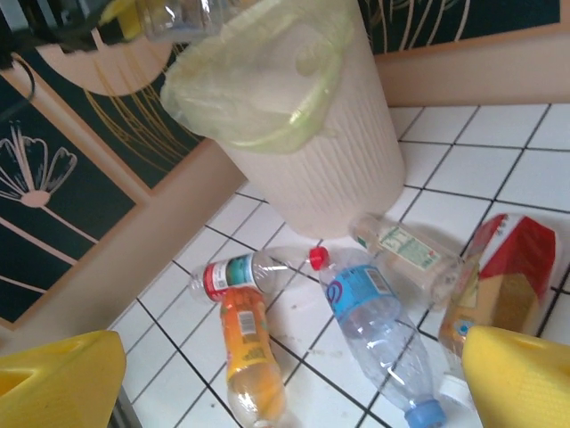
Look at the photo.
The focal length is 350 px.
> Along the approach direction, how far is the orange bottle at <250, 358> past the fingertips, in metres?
about 0.215 m
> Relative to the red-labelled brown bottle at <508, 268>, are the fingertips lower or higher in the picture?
lower
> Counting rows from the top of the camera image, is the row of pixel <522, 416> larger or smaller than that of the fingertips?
larger
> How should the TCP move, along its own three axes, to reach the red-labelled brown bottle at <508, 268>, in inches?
7.7 in right, 4.2 in down, 7.4 in forward
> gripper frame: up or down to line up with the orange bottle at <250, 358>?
down
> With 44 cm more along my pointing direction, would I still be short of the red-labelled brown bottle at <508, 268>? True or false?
false
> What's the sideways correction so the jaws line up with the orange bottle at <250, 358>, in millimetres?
41 mm left
